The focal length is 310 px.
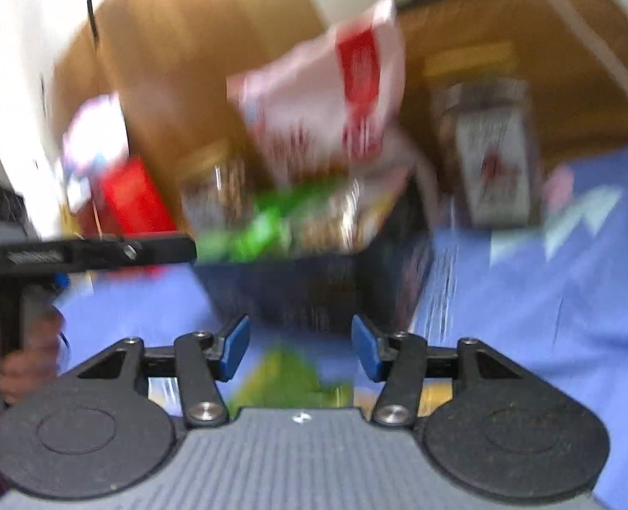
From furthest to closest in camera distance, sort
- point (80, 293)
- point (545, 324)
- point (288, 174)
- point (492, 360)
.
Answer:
1. point (80, 293)
2. point (288, 174)
3. point (545, 324)
4. point (492, 360)

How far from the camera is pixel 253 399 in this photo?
0.672 ft

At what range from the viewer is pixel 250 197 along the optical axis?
44.2 cm

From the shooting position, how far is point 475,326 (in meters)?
0.18

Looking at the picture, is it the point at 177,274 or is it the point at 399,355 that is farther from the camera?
the point at 177,274

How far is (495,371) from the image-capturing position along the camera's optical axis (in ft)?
0.23

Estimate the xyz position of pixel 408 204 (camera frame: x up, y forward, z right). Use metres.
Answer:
(0.038, 0.232, 0.073)

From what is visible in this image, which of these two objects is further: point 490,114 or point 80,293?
point 80,293

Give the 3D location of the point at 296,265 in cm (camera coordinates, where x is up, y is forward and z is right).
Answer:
(-0.7, 20.7, -1.1)

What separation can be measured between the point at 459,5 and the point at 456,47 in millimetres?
51

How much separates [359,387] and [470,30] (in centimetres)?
33.8

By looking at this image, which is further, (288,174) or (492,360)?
(288,174)

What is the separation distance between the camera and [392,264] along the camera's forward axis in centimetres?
19.6

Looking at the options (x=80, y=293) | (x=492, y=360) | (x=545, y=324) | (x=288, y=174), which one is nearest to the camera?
(x=492, y=360)

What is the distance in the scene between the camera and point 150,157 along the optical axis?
515 mm

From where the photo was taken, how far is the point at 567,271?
170 millimetres

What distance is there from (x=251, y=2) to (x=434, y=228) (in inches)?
13.79

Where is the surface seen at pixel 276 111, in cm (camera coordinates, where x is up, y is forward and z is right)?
(15.9, 32.3, -4.1)

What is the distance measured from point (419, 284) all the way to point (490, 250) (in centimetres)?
7.4

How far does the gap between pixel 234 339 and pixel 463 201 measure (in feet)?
0.81

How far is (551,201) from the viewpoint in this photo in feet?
0.81

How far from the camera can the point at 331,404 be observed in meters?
0.18

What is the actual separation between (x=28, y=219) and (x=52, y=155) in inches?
8.24
